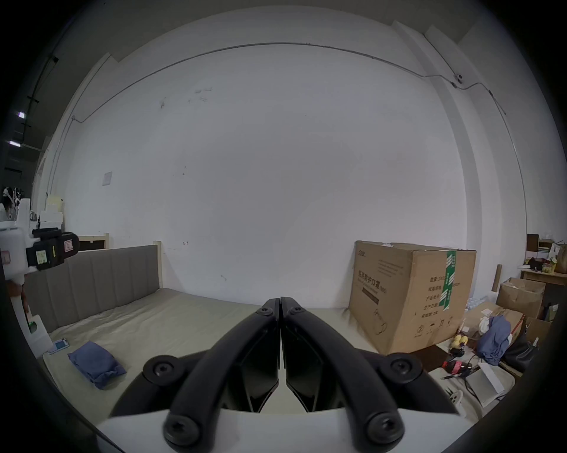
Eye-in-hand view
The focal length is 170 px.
The surface at (363, 94) lies at roughly 43.8 inches from the camera.
In camera coordinates, the surface at (408, 316) has a depth of 19.5 inches.
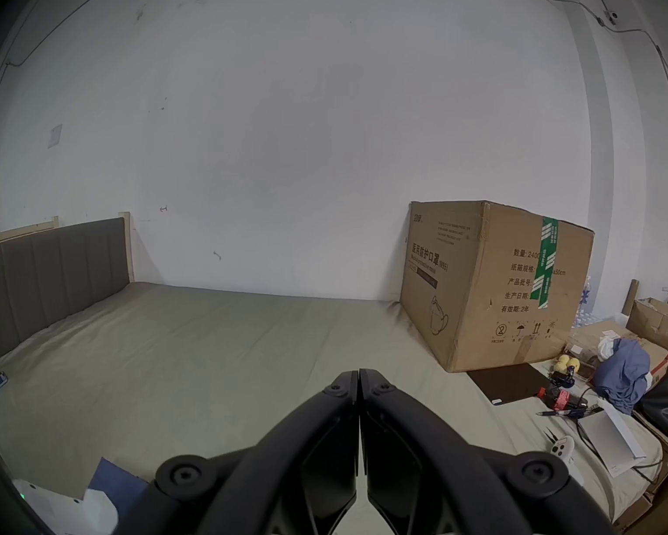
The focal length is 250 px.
The surface at (177, 183) lies at roughly 42.2 inches from the camera.
In camera coordinates, the surface at (295, 58) has a depth of 36.7 inches.
